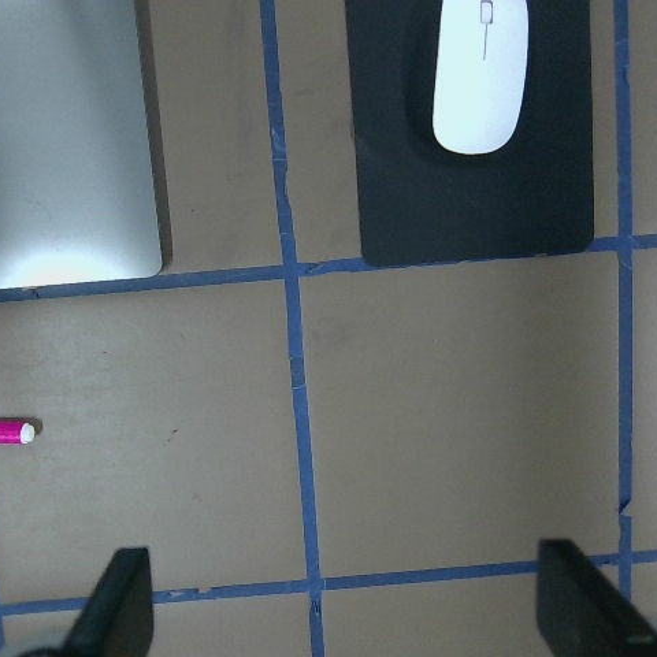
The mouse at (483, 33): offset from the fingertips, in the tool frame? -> The gripper should go 11.0 cm to the right, 21.9 cm up and 27.6 cm forward.
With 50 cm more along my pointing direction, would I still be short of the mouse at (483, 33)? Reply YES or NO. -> NO
